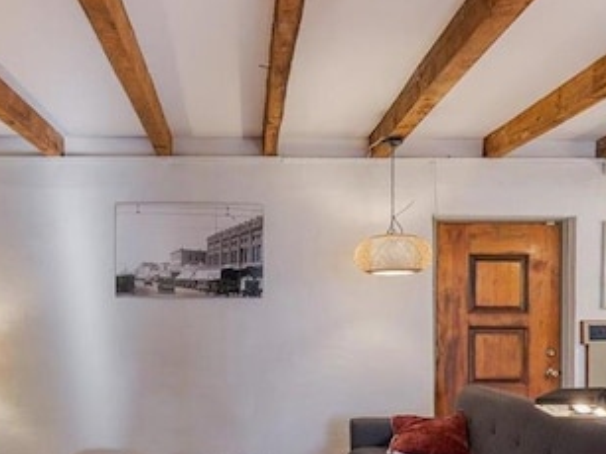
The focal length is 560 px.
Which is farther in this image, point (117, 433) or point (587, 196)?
point (587, 196)

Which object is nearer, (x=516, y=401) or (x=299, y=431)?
(x=516, y=401)

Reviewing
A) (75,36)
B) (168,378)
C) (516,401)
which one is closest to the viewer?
(75,36)

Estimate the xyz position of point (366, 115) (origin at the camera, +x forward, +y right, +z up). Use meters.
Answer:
(3.85, 0.37, 0.69)

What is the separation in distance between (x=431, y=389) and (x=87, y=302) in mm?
2601

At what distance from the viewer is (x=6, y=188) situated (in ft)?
12.8

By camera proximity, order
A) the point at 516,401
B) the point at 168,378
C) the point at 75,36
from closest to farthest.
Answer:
the point at 75,36 → the point at 516,401 → the point at 168,378

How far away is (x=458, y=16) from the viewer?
2.60 meters

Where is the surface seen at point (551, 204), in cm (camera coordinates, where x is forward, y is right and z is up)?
(447, 179, 12)

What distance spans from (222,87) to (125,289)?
160cm

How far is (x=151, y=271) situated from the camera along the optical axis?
396 cm

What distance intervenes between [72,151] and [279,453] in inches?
106

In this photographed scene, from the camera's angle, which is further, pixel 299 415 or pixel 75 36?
pixel 299 415

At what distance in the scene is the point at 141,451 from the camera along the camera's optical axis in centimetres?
377

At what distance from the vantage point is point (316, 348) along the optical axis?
4.07m

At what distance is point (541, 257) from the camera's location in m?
4.50

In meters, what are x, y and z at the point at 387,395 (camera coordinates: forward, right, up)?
(4.09, 0.60, -1.26)

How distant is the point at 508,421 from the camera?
10.3 ft

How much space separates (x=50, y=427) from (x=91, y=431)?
0.30 metres

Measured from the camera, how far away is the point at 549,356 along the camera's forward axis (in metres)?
4.38

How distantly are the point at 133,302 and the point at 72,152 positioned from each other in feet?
3.92

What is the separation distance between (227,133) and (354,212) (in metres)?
1.09

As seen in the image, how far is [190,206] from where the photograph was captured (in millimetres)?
4069
